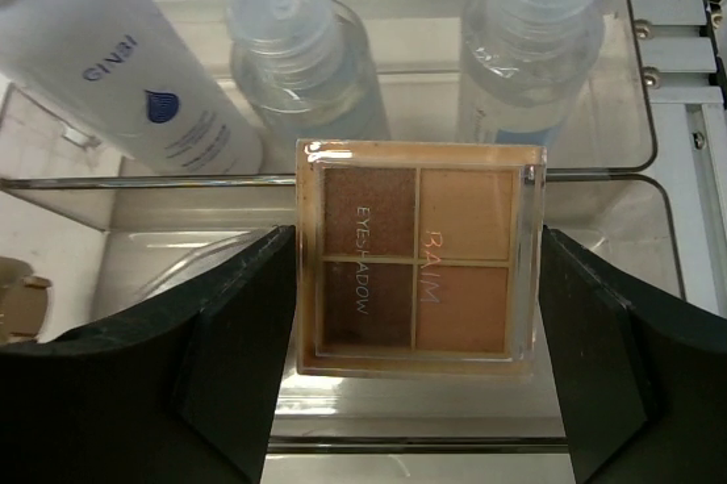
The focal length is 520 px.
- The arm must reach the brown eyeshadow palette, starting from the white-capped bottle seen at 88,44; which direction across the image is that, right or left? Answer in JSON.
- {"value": "right"}
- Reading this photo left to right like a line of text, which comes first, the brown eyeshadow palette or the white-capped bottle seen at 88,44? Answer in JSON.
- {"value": "the white-capped bottle"}
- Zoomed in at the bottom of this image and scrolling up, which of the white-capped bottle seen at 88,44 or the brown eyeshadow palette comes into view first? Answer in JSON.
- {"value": "the brown eyeshadow palette"}
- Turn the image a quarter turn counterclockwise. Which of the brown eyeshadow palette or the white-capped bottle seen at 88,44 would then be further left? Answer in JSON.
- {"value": "the white-capped bottle"}
